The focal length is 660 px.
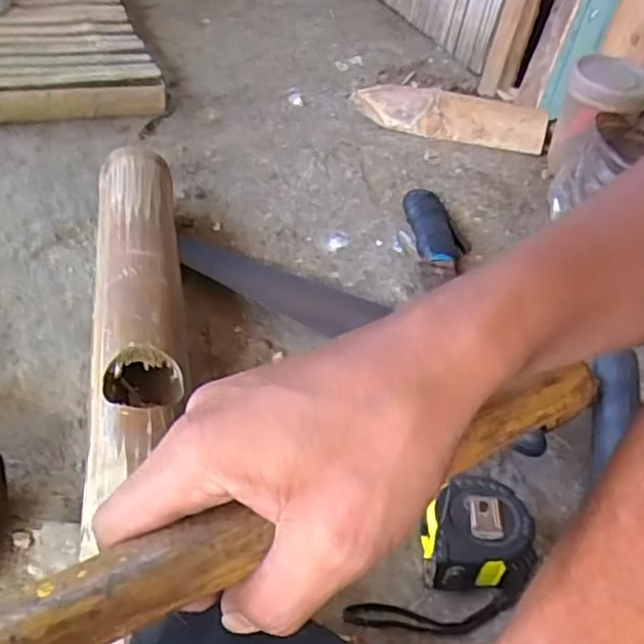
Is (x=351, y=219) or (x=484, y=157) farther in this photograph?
(x=484, y=157)

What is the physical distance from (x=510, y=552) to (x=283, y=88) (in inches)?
32.78

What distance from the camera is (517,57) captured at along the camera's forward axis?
1121 mm

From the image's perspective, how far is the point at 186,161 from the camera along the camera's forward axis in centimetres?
89.0

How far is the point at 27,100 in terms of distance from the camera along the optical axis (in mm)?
888

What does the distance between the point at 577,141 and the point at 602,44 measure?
22.3 centimetres

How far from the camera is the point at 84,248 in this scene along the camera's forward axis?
0.710m

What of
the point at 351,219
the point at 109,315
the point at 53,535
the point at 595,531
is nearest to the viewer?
the point at 595,531

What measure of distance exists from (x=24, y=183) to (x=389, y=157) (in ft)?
1.572

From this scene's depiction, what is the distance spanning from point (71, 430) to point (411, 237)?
44.7 cm

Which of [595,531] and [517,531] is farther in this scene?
[517,531]

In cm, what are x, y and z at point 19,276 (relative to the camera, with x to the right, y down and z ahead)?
(-31.1, -4.6, 67.2)

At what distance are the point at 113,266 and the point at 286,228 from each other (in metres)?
0.262

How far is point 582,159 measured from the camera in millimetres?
792

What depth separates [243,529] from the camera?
0.199m

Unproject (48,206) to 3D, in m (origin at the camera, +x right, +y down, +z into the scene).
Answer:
(-0.312, -0.132, 0.747)

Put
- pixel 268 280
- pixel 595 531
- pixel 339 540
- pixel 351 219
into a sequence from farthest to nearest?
pixel 351 219
pixel 268 280
pixel 595 531
pixel 339 540

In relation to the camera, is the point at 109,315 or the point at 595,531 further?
the point at 109,315

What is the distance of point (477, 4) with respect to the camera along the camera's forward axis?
116.6 centimetres

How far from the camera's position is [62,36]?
3.369ft

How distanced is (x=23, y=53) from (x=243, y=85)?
32.6 centimetres

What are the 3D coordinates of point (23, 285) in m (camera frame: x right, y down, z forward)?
(-0.304, -0.037, 0.664)

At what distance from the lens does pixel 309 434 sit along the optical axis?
0.191 meters
